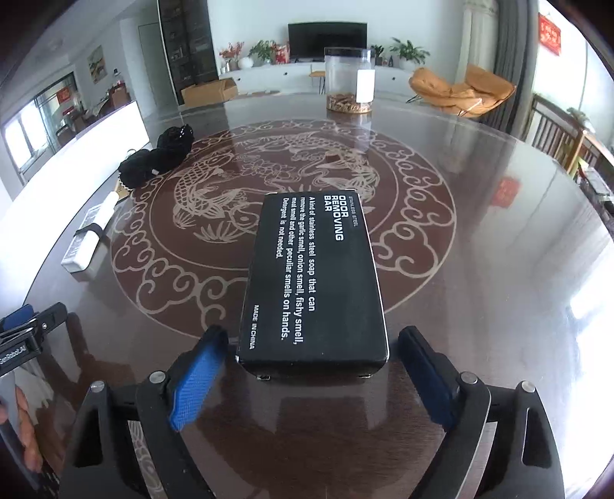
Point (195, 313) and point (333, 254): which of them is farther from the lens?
Probably point (195, 313).

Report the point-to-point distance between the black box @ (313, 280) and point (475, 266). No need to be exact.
About 0.12 m, straight-line.

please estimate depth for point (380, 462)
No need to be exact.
Roughly 0.08 m from the viewpoint.

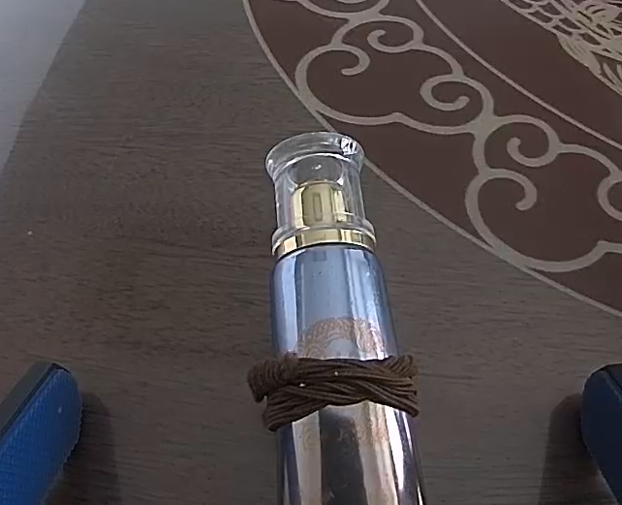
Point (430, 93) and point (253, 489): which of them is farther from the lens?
Probably point (430, 93).

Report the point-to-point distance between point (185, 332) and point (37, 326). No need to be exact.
About 0.04 m, straight-line.

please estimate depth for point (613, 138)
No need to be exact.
Roughly 0.15 m from the viewpoint.

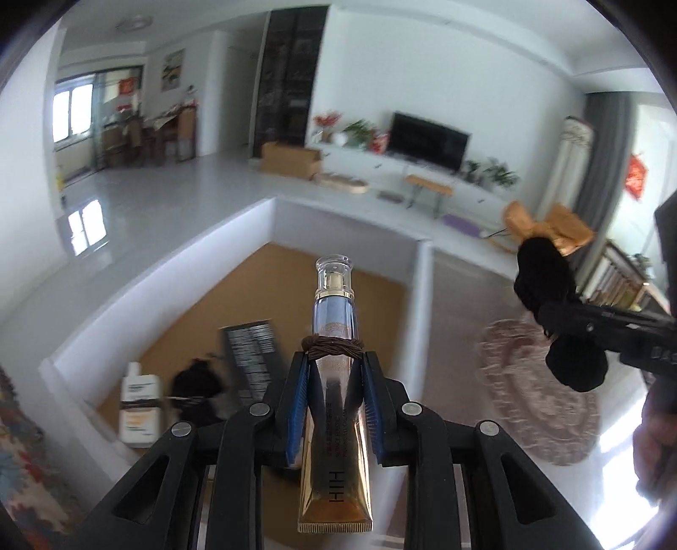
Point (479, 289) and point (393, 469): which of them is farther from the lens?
Probably point (479, 289).

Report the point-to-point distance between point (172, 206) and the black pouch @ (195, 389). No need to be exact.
About 2.41 m, straight-line.

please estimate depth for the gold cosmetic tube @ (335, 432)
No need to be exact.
Roughly 0.09 m from the viewpoint.

